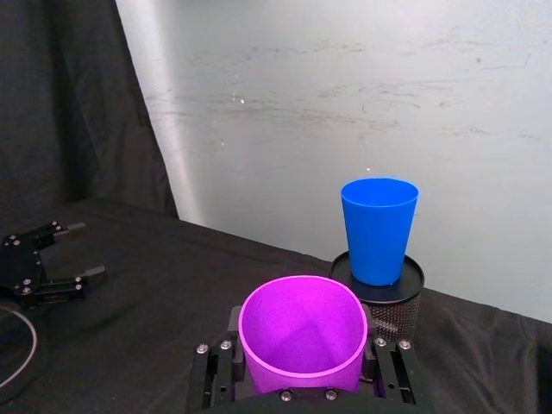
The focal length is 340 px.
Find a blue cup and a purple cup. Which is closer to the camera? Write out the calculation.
Blue cup: at (373, 228), depth ≈ 27.0 cm
Purple cup: at (304, 325), depth ≈ 16.2 cm
Compare the depths: 16.2 < 27.0
Closer to the camera: purple cup
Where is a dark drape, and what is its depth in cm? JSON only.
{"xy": [78, 140], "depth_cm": 82.2}
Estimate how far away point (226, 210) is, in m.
1.05
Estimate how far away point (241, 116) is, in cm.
86.3
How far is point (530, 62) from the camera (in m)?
0.52
